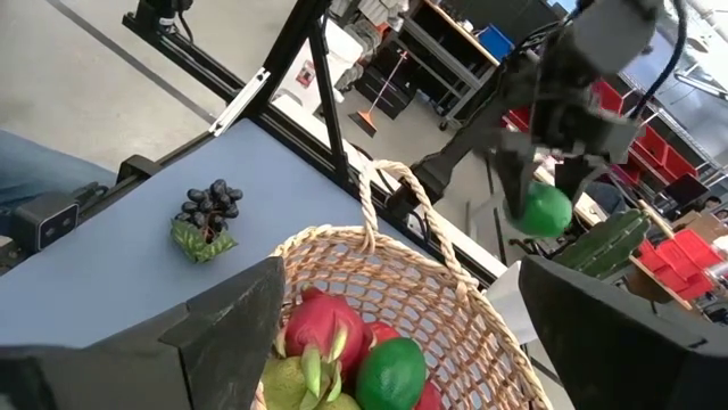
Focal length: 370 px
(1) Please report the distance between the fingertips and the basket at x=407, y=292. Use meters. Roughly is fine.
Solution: Looks like 0.33 m.
